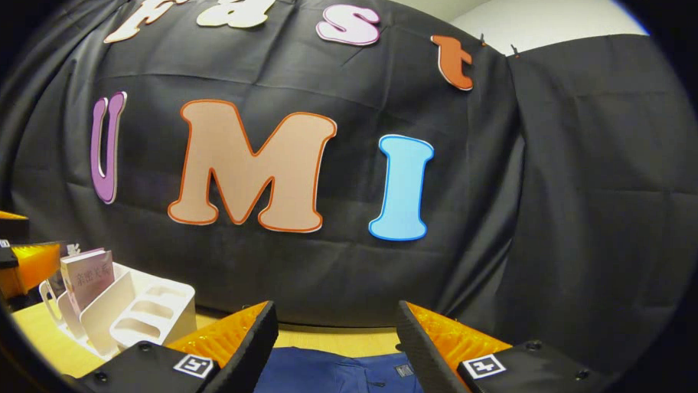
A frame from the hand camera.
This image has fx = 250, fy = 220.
What depth does the camera see pixel (510,118) at in centimetres? Just the number.
78.4
What's the distance from my viewpoint to pixel (315,42) in centimetres? Just the number.
55.9
Q: distance between pixel (410,266) and pixel (427,37) in centimetres? Just the number.
90.7
What's the as-the-crow-flies distance from pixel (494,306) to pixel (521,158) in centimetres? Just the number.
63.8
Does pixel (521,158) or pixel (410,266) sit farther from the camera?
pixel (521,158)
